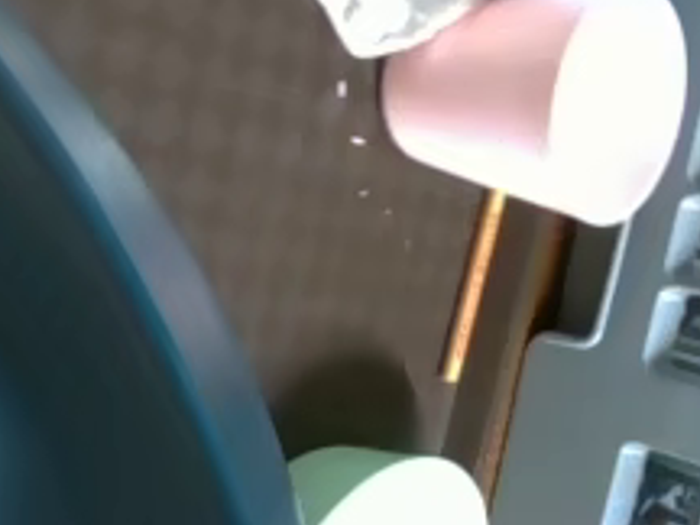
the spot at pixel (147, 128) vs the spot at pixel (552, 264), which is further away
spot at pixel (552, 264)
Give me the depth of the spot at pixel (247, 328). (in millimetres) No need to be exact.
366
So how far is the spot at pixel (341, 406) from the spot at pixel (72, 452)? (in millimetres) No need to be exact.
303
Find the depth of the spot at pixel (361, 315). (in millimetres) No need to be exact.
407
